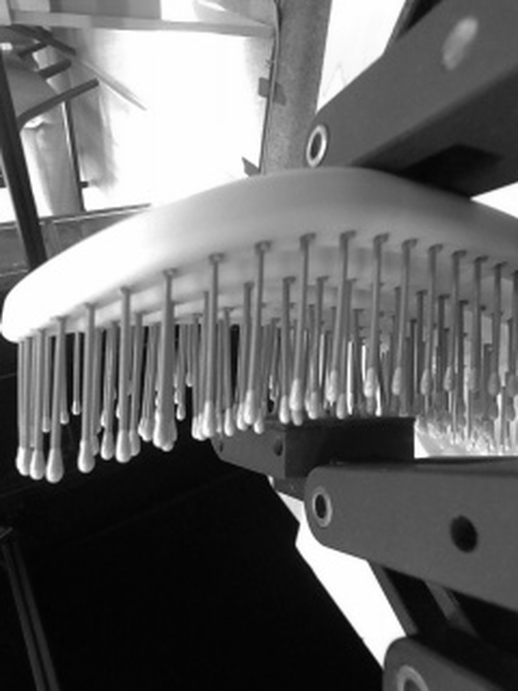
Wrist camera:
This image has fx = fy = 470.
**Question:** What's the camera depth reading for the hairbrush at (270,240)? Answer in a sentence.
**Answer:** Looking through the camera, the hairbrush at (270,240) is about 6.5 cm away.

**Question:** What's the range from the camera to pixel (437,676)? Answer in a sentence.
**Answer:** The camera sees pixel (437,676) at a depth of 5.1 cm.

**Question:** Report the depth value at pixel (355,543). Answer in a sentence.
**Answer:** From the viewpoint of this photo, pixel (355,543) is 6.6 cm away.

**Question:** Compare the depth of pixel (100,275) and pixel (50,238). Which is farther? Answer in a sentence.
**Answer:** Between pixel (50,238) and pixel (100,275), the one that lies farther from the camera is pixel (50,238).

